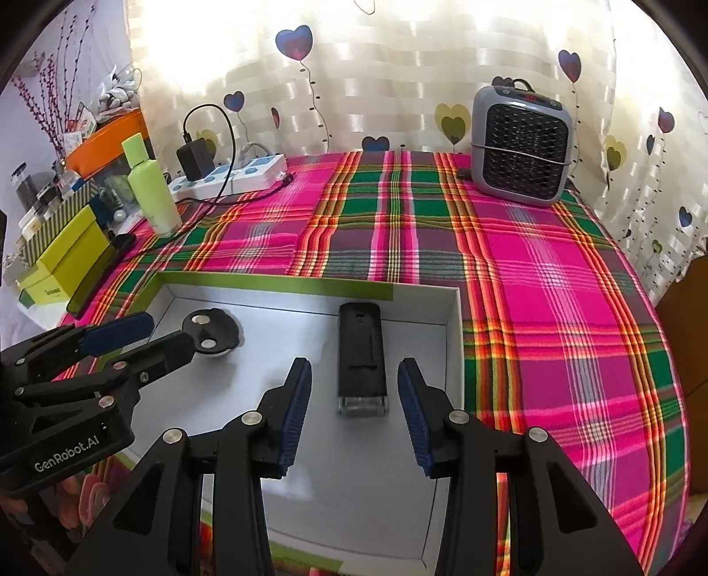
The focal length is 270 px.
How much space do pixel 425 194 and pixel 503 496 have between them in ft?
0.944

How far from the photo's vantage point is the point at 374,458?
122mm

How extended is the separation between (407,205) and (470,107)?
25.2 centimetres

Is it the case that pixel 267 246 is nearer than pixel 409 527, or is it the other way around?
pixel 409 527

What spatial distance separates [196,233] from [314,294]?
0.223 m

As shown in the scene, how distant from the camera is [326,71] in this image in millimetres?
317

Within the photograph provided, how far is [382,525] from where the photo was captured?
0.319 ft

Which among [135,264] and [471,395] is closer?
[471,395]

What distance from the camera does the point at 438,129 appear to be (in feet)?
1.271

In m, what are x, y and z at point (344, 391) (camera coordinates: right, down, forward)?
(-0.003, 0.046, 0.129)

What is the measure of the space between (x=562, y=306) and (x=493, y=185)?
15.8 cm

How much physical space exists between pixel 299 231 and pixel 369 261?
8.5cm

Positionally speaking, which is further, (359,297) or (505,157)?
(505,157)

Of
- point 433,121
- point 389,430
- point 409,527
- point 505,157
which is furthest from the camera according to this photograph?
point 433,121

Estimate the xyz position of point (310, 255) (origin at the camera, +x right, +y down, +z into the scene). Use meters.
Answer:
(-0.035, -0.036, 0.232)

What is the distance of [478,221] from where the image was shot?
0.241 m

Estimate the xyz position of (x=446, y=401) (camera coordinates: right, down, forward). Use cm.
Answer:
(3.3, 3.6, 8.6)

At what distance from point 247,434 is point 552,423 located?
6.18 inches

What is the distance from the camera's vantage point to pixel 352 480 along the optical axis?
0.379ft

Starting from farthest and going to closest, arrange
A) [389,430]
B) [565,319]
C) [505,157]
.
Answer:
[505,157] → [565,319] → [389,430]

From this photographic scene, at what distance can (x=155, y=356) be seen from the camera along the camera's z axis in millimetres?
104

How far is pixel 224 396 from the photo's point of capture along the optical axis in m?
0.154

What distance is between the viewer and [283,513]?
0.345ft
